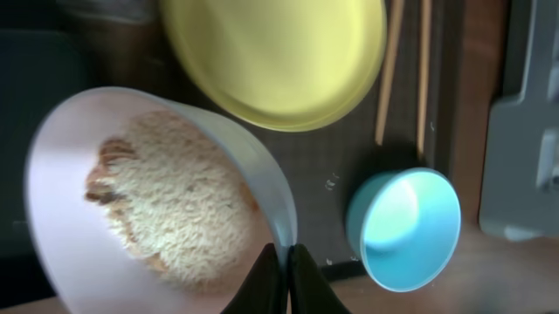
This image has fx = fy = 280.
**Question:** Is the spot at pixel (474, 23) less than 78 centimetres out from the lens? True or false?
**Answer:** true

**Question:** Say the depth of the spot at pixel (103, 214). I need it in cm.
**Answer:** It's roughly 12.6 centimetres from the lens.

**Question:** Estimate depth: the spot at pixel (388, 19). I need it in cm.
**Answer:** Looks like 27.9 centimetres.

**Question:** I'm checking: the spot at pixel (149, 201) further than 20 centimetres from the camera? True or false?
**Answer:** false

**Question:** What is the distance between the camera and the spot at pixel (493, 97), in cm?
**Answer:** About 34.9 centimetres from the camera.

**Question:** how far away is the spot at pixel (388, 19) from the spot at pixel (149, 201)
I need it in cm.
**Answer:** Approximately 27.4 centimetres.

